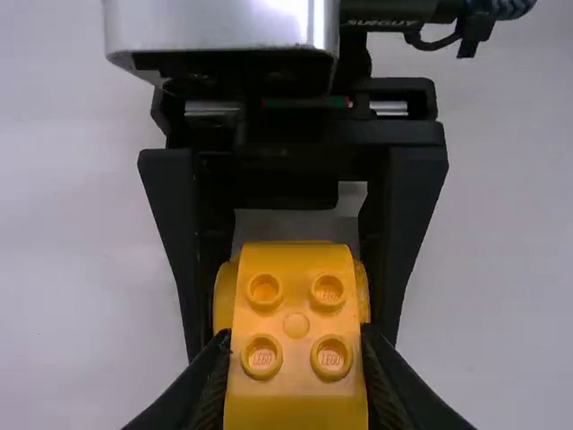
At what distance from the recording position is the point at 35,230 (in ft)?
0.591

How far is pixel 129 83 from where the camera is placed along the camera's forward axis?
25.6 cm

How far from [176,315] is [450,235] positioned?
13.4cm

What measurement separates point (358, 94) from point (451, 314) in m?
0.100

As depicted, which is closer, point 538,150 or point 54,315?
point 54,315

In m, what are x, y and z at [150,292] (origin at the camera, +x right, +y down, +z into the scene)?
(-0.065, 0.034, 0.158)

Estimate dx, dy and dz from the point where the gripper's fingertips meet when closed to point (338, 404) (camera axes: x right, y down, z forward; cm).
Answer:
(1.0, 0.7, -1.7)

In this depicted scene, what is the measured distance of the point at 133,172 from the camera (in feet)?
0.665

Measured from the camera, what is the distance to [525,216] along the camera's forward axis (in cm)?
17.8

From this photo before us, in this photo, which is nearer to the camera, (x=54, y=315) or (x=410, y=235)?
(x=410, y=235)

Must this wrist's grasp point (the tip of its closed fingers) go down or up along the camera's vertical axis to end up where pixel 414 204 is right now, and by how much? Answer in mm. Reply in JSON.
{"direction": "up", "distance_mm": 39}

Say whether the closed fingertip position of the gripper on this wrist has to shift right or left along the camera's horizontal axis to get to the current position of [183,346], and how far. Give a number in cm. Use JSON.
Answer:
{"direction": "left", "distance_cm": 4.6}

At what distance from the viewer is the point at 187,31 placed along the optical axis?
0.208 feet

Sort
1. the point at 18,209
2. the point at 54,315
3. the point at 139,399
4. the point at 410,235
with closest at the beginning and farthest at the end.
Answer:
the point at 410,235, the point at 139,399, the point at 54,315, the point at 18,209

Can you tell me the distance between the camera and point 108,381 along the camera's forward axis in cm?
13.7

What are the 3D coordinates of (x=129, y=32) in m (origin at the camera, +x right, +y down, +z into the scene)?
(-0.030, -0.034, 0.064)

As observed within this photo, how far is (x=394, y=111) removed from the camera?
12.1cm

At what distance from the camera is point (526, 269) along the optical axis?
0.160m

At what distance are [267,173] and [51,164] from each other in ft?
0.480

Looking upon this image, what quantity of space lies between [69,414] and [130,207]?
98 mm

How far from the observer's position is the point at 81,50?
285mm

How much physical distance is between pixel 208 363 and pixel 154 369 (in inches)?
3.26

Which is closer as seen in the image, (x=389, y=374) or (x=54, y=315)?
(x=389, y=374)

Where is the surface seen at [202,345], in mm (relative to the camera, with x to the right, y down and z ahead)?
(-31, 42, 116)

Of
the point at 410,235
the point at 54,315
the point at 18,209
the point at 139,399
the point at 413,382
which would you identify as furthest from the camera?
the point at 18,209

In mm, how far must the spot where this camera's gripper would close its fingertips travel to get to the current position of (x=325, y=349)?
13
